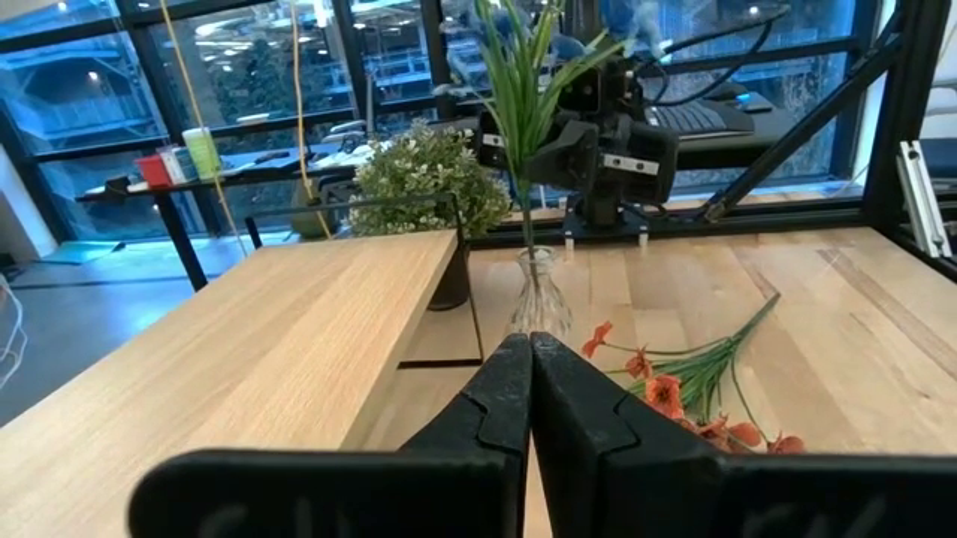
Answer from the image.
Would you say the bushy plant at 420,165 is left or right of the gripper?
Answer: Relative to my fingers, the bushy plant at 420,165 is on my left.
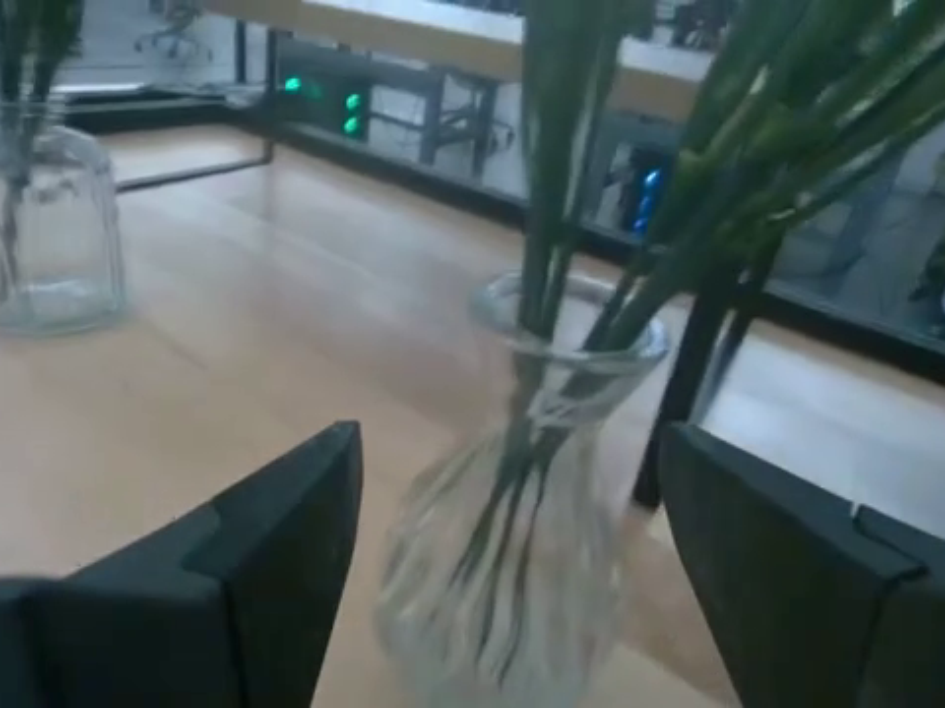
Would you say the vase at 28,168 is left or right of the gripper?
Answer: Relative to my fingers, the vase at 28,168 is on my left.
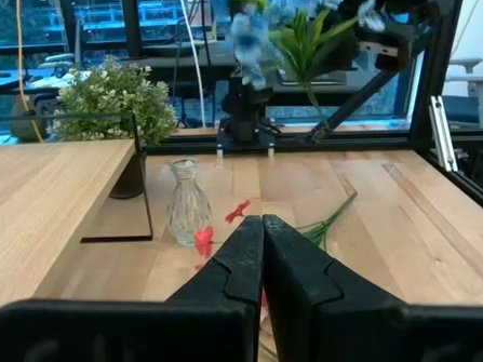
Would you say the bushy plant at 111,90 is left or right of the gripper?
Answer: Relative to my fingers, the bushy plant at 111,90 is on my left.
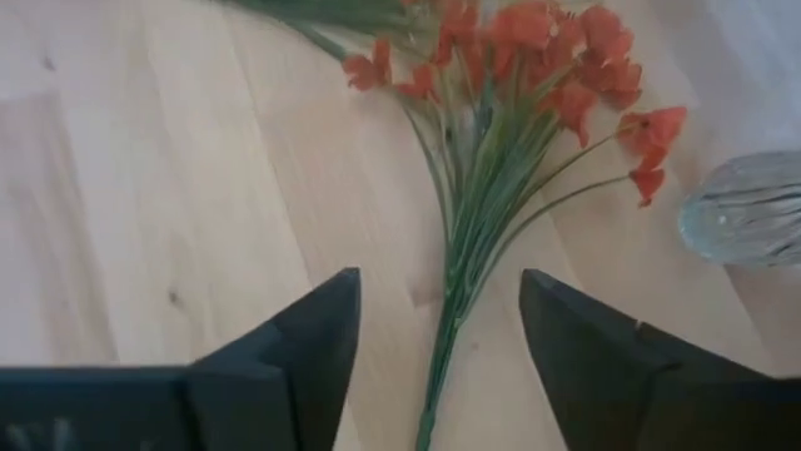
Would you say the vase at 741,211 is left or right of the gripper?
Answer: Relative to my fingers, the vase at 741,211 is on my right.
